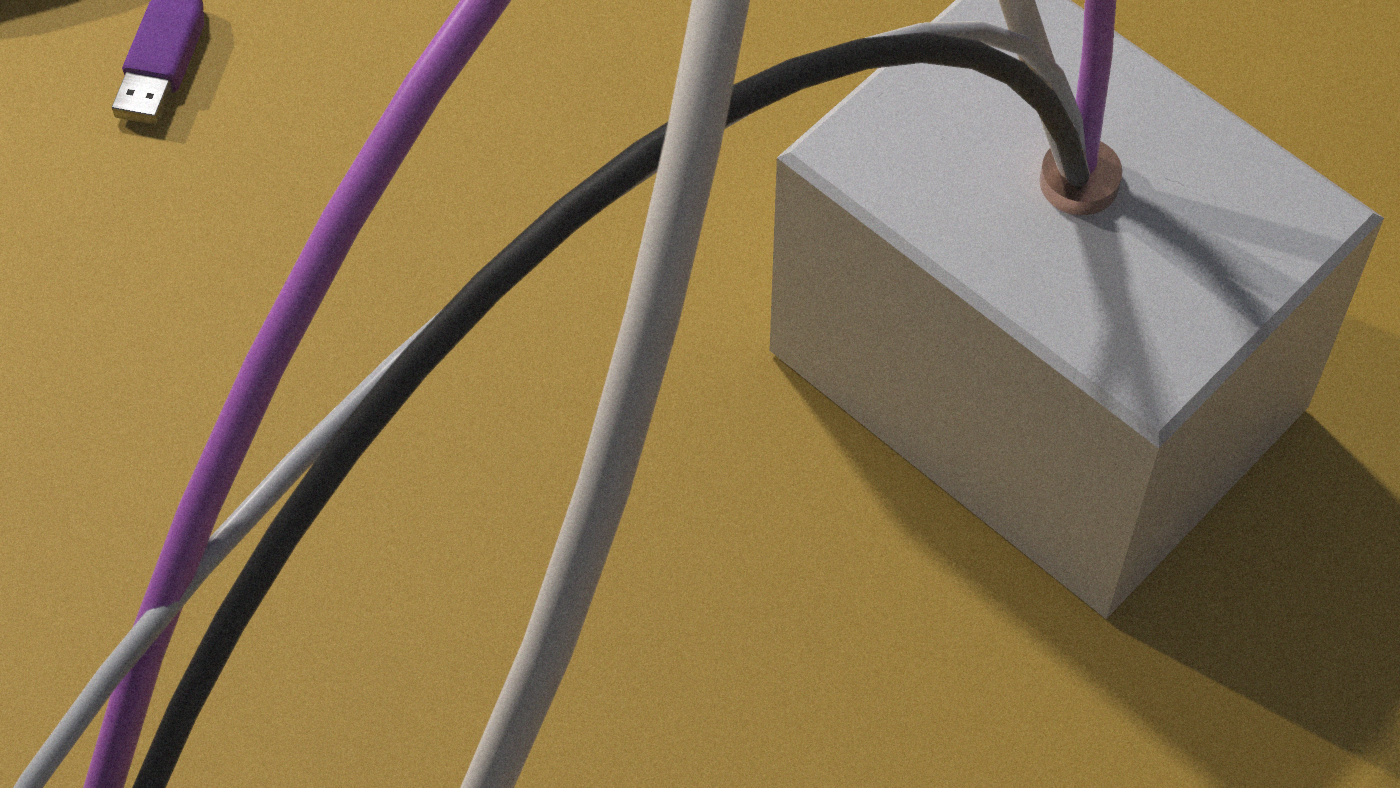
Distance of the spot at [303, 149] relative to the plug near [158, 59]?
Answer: My estimate is 5 centimeters.
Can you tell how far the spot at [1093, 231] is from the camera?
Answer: Close to 55 centimeters.
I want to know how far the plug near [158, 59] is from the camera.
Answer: Approximately 67 centimeters.
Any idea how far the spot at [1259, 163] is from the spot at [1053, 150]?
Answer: The distance is about 5 centimeters.
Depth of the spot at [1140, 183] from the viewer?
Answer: Looks like 56 centimeters.
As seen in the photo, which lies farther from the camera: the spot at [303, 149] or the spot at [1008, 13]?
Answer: It's the spot at [303, 149].
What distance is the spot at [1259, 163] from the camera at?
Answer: Maybe 56 centimeters.
